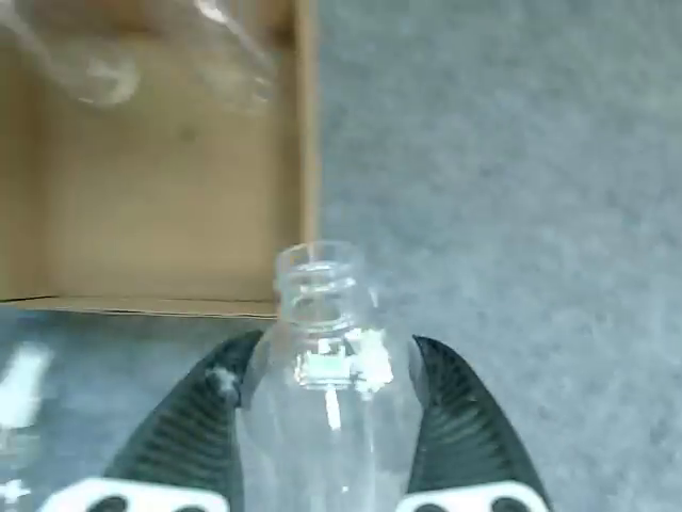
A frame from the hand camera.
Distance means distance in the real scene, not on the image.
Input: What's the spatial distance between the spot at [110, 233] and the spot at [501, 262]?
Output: roughly 0.217 meters
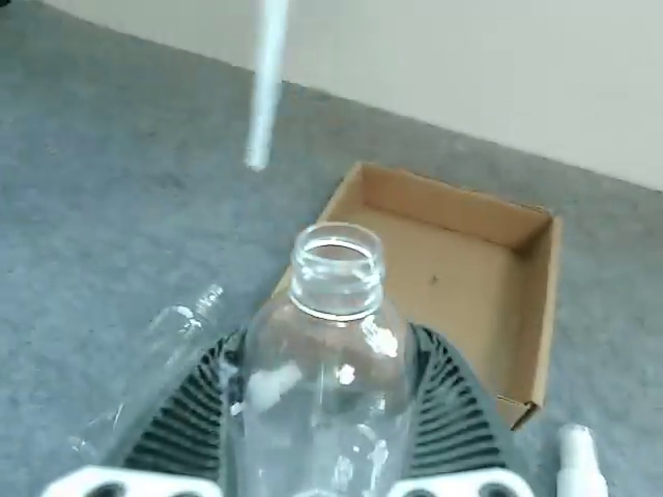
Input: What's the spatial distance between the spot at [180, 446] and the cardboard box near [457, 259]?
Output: roughly 0.288 meters
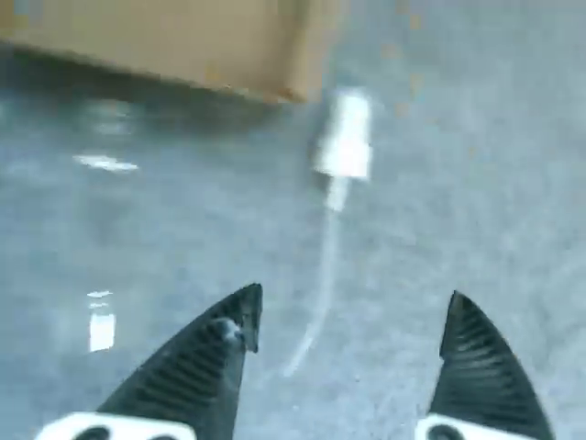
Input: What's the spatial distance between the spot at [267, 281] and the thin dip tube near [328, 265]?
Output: roughly 0.033 meters
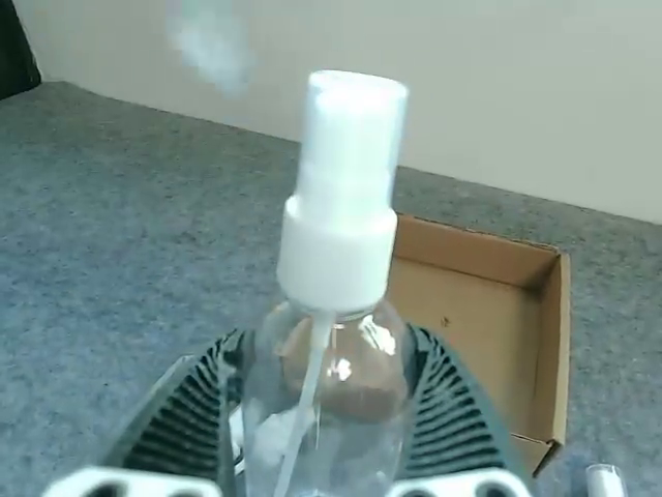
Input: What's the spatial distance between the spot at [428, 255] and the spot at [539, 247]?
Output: roughly 0.081 meters
